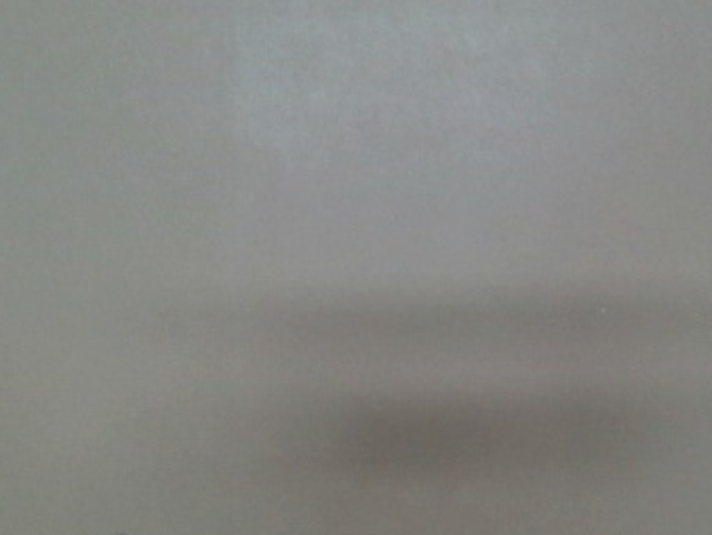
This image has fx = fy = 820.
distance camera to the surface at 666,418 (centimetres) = 54.8
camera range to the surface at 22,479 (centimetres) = 59.7
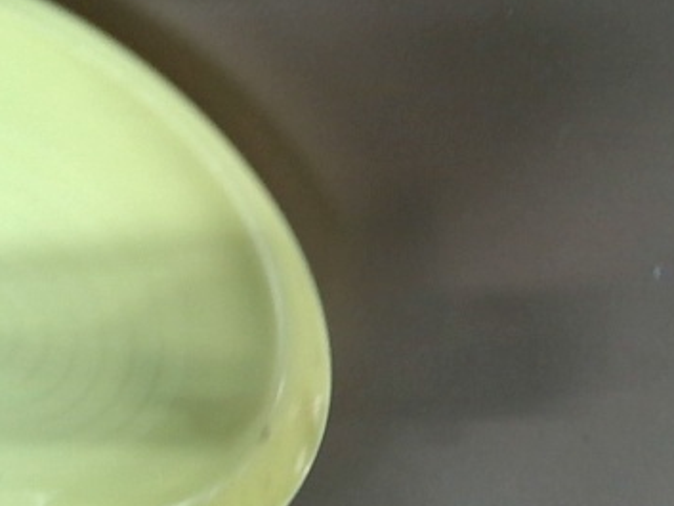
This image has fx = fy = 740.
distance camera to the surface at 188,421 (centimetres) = 19.5
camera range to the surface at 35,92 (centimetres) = 14.7
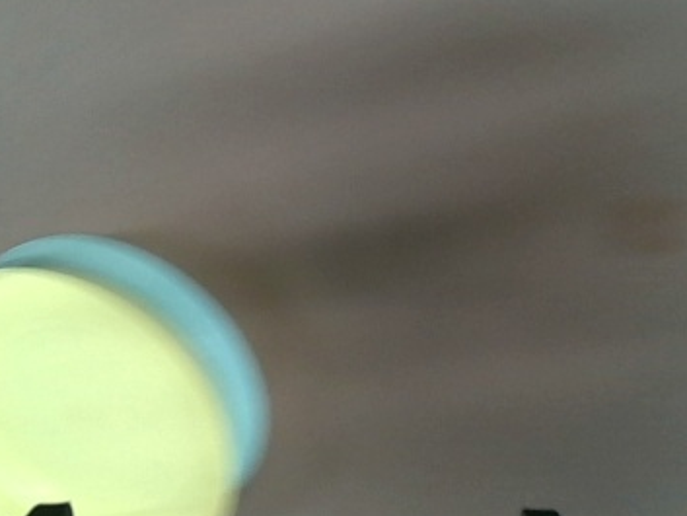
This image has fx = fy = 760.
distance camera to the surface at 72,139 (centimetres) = 36.3
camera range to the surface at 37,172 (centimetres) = 37.6
